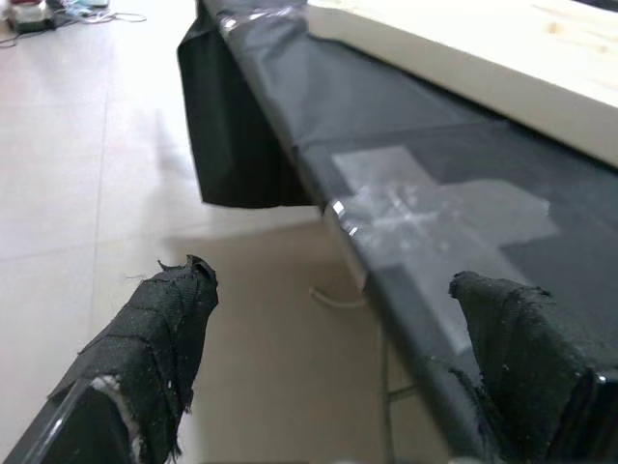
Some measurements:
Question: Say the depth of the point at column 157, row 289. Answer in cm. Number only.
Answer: 8.1

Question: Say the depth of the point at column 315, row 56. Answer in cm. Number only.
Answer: 40.5

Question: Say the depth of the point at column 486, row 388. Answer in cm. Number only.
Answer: 8.7

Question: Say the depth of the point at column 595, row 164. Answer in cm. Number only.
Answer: 25.8

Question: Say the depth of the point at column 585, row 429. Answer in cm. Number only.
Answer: 6.0

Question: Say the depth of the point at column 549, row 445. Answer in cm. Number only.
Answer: 6.5

